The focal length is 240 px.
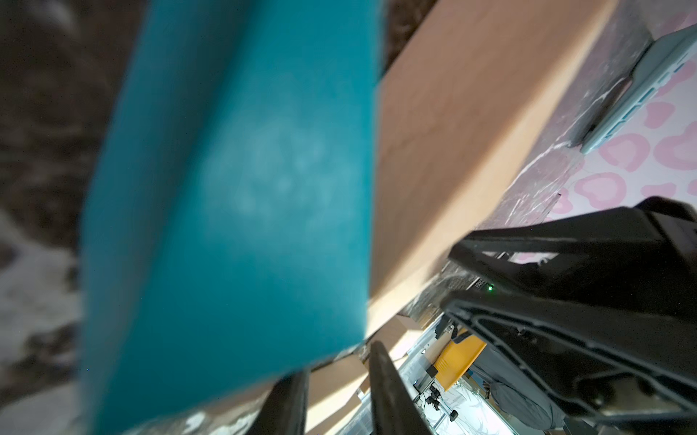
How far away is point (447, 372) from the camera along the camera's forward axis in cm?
72.5

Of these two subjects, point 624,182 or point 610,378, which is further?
point 624,182

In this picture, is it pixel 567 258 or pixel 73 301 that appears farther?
pixel 567 258

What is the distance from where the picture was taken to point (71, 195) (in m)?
0.033

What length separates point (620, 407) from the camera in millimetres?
97

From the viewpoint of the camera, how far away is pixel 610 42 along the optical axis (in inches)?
5.84

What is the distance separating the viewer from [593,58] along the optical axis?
144mm

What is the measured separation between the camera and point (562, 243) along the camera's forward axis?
0.358ft

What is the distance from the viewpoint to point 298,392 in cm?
7.2

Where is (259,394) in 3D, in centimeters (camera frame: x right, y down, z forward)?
(-3.4, 7.1, 10.4)

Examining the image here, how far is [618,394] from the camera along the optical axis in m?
0.099

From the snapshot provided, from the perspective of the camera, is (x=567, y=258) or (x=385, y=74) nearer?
(x=385, y=74)

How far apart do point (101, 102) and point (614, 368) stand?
0.166 metres

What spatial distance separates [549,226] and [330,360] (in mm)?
129

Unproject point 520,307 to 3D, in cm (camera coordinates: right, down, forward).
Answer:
(7.0, 3.3, 9.5)

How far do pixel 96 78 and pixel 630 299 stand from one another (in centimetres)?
18.9

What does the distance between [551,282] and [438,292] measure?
4.55 inches
